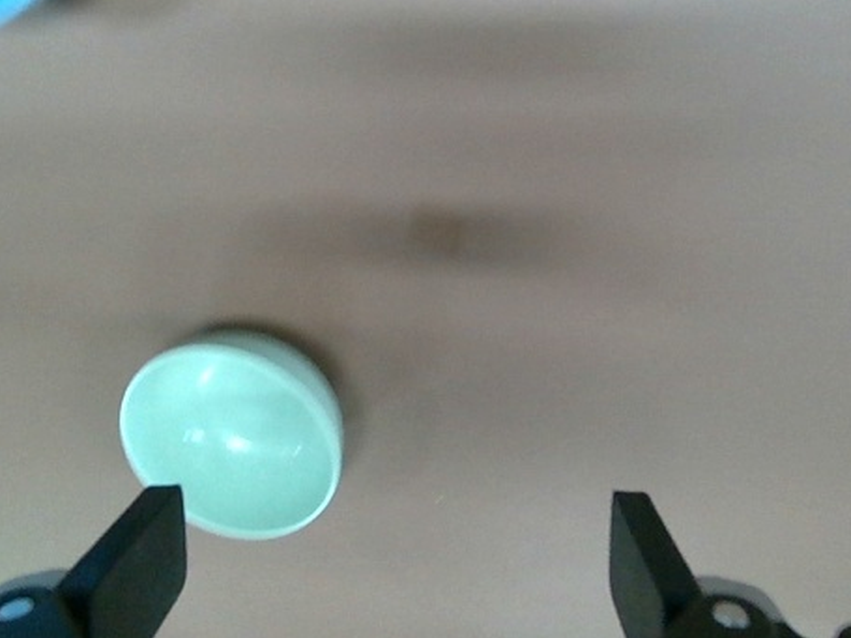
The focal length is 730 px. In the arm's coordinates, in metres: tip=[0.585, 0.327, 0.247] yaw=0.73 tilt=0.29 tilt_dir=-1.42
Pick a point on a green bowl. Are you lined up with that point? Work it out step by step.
Green bowl: pixel (232, 435)
Going straight down, the gripper lands at: (500, 192)
Error right in the picture ≈ -0.165 m
Error up in the picture ≈ -0.160 m
Picture right, in the arm's axes = (cos(yaw), sin(yaw)) = (cos(0.73), sin(0.73)) = (0.745, 0.667)
Picture up, in the arm's axes = (-sin(yaw), cos(yaw)) = (-0.667, 0.745)
Move = error right × picture right + error up × picture up = -0.165 × (0.745, 0.667) + (-0.160) × (-0.667, 0.745) = (-0.016, -0.229) m
New position = tip + move = (0.585, 0.327) + (-0.016, -0.229) = (0.569, 0.098) m
Distance to move = √((-0.016)² + (-0.229)²) = 0.230 m
Lined up (within 0.02 m)? 0.230 ≥ 0.02, so no
